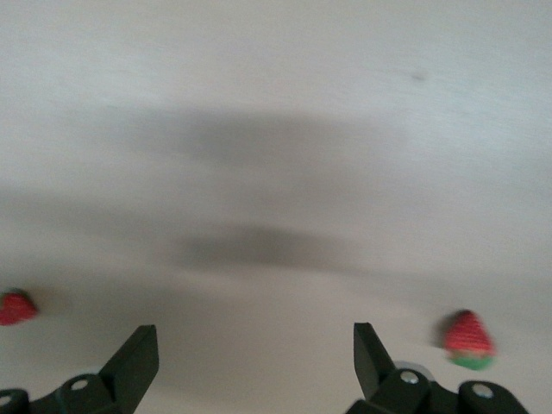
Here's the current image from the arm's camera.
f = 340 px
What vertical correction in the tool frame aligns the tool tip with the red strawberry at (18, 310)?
down 2.2 inches
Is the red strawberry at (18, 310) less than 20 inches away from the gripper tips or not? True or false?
true
